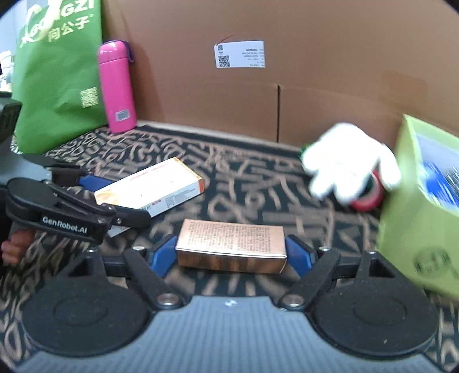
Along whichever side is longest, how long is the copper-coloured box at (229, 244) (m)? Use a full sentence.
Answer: The longest side of the copper-coloured box at (229, 244) is approximately 0.069 m.
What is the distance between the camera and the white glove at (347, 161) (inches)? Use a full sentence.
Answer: In this image, the depth of the white glove at (347, 161) is roughly 7.6 in.
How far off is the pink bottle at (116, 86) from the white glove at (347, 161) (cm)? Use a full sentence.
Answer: distance from the white glove at (347, 161) to the pink bottle at (116, 86) is roughly 41.6 cm
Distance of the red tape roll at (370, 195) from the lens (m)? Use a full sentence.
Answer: In this image, the depth of the red tape roll at (370, 195) is roughly 0.189 m.
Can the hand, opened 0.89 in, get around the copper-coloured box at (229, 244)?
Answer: no
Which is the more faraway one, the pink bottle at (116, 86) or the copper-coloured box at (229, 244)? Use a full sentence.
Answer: Checking the pink bottle at (116, 86) against the copper-coloured box at (229, 244), the farther from the camera turns out to be the pink bottle.
